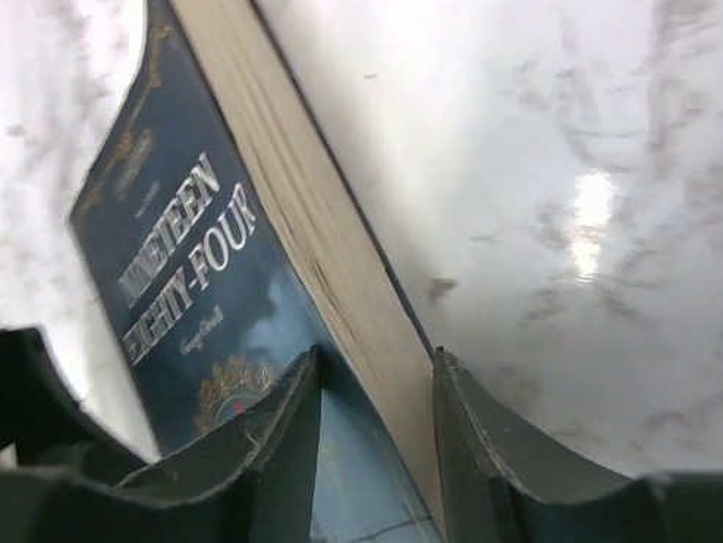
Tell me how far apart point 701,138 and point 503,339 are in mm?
61

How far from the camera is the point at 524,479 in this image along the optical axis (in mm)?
70

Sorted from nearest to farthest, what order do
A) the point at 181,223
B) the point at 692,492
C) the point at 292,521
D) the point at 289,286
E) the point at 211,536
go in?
1. the point at 692,492
2. the point at 211,536
3. the point at 292,521
4. the point at 289,286
5. the point at 181,223

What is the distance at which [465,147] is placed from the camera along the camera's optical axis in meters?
0.14

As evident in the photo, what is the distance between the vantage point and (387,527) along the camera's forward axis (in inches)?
5.66

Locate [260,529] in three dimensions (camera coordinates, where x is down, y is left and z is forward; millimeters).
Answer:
(33, 13, 72)

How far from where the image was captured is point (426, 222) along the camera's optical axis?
15.0cm

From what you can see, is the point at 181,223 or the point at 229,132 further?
the point at 181,223

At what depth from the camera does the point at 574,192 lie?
12.2cm

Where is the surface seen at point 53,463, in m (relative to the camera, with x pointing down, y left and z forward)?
(0.078, 0.126, 0.236)

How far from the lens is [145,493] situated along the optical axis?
0.07 meters

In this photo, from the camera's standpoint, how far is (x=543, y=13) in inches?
4.76

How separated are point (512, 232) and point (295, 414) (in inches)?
2.59

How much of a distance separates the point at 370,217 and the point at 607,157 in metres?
0.07

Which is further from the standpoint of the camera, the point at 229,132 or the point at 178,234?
the point at 178,234

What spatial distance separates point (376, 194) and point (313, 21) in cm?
5.4

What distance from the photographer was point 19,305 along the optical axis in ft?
1.24

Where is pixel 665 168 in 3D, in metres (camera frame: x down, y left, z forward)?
(-0.020, -0.059, 0.109)

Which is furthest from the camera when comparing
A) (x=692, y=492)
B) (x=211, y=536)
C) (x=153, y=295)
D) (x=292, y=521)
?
(x=153, y=295)

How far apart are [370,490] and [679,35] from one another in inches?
4.81

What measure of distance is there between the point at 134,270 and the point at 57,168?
13.3 centimetres

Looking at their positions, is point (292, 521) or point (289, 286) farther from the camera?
point (289, 286)

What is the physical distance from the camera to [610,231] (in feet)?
0.39
